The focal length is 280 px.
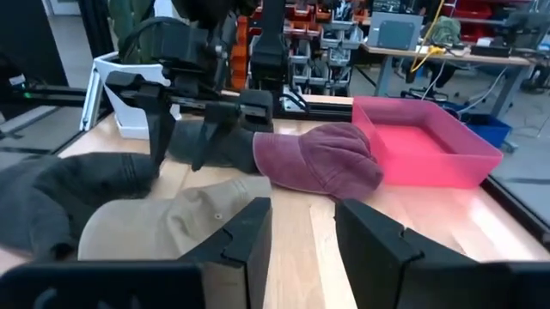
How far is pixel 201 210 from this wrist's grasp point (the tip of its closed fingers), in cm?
22.4

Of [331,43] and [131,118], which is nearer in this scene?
[131,118]

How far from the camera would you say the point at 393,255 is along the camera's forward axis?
64 mm

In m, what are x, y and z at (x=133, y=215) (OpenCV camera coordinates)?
(-0.152, 0.063, 0.295)

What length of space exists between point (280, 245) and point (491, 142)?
2896 millimetres

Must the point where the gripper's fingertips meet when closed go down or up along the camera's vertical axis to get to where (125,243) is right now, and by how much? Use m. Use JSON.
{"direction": "down", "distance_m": 0.067}

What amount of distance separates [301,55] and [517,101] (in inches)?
124.41

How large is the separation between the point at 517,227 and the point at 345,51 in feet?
6.304

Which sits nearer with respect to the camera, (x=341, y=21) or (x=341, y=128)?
(x=341, y=128)

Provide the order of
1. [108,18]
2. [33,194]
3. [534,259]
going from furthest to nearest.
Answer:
1. [108,18]
2. [534,259]
3. [33,194]

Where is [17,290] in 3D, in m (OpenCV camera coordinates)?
(-0.034, 0.017, 0.036)

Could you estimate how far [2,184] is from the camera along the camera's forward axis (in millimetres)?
332

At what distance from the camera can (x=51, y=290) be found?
0.118 feet

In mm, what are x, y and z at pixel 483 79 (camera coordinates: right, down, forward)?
(2520, -944, 3367)

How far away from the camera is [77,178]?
0.348 m

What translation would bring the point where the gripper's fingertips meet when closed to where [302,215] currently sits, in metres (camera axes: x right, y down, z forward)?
(0.024, 0.062, 0.270)

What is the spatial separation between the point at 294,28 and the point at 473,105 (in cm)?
210.5

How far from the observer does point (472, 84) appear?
337.9 centimetres

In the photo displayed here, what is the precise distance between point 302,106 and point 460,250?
0.413 metres

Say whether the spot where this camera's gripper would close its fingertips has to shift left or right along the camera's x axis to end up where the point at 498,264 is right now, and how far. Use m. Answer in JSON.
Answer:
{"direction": "right", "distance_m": 0.020}

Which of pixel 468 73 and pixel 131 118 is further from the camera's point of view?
pixel 468 73

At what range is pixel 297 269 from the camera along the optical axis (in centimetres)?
30.6

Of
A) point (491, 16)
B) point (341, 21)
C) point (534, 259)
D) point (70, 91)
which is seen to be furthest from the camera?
point (491, 16)

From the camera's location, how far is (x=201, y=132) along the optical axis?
30.4cm

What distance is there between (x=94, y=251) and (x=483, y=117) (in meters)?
3.238

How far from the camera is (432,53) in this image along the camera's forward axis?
2.018m

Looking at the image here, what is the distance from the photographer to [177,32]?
0.835 feet
